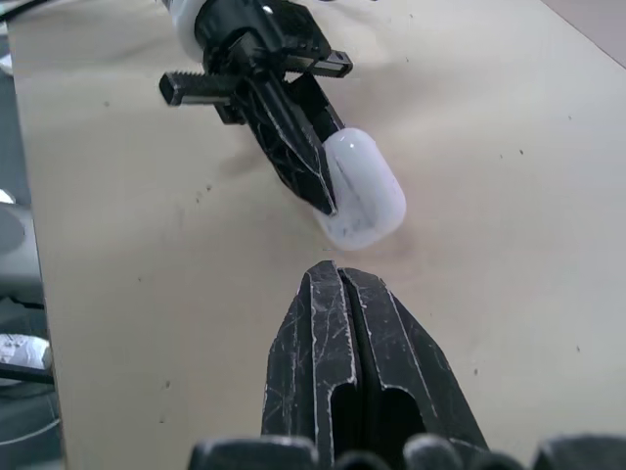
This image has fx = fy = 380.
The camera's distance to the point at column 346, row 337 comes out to 6.6 cm.
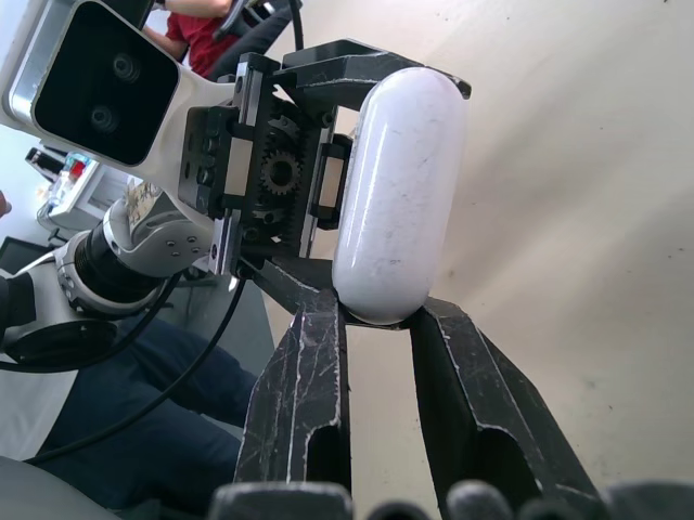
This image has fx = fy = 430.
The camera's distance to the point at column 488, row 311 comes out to 15.8 cm.
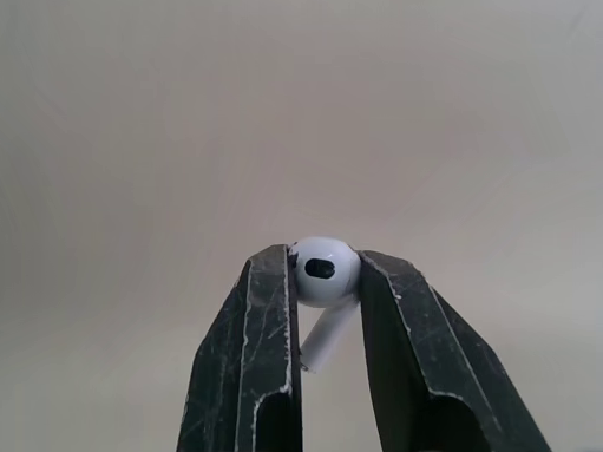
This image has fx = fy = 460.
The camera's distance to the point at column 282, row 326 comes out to 6.7 cm.
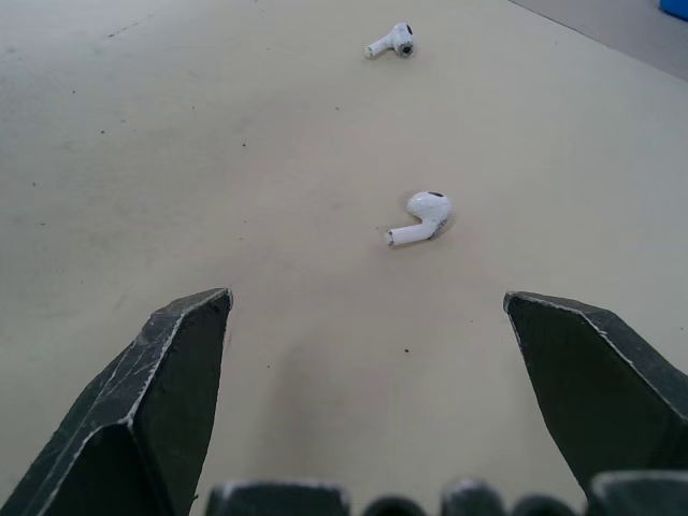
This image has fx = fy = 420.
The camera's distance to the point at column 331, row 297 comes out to 14.0 cm.
